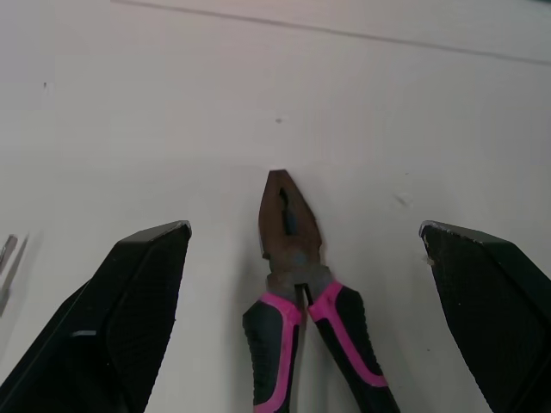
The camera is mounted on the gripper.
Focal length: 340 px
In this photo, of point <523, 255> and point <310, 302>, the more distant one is point <310, 302>.
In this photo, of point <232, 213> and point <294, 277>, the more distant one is point <232, 213>.
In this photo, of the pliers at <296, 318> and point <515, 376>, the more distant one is the pliers at <296, 318>.
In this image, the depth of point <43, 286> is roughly 5.7 inches.
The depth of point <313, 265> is 5.6 inches.
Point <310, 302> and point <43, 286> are 4.5 inches apart.
